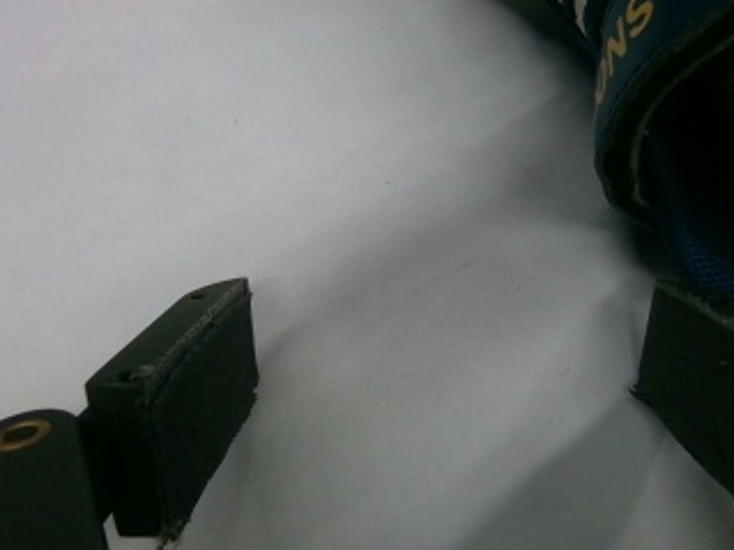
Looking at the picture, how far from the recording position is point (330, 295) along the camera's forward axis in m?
0.118

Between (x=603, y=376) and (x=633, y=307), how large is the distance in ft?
0.062

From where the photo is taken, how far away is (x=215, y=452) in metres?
0.077

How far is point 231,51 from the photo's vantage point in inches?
6.30

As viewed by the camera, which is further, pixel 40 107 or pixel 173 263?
pixel 40 107

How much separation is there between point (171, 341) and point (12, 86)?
0.448 feet

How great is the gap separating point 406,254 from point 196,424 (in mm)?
66

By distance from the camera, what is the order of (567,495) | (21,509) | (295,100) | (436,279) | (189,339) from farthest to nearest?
(295,100), (436,279), (567,495), (189,339), (21,509)

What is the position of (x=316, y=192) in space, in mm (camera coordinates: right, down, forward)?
(-13, -22, 132)

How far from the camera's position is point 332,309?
0.116 meters

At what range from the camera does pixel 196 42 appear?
0.163m

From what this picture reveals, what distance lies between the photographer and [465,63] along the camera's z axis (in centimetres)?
15.1

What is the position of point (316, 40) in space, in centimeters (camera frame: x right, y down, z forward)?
(-1.6, -7.5, 16.0)

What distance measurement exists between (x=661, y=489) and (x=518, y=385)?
0.032 meters

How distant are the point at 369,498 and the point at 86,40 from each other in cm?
16.4

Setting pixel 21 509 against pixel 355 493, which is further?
pixel 355 493

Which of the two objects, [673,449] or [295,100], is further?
[295,100]

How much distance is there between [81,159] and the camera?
0.470ft

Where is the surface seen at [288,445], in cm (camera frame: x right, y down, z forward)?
(-1.6, 3.4, 10.2)

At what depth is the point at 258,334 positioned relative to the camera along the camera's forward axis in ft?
0.376

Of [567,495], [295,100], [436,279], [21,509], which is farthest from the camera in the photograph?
[295,100]

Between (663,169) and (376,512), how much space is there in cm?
8.8

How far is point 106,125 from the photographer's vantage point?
14.9cm
